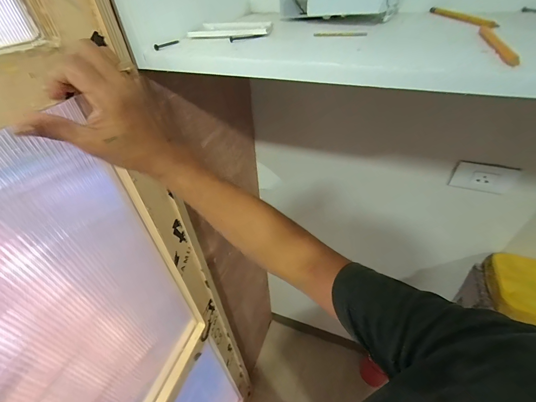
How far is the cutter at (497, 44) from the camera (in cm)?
27.5
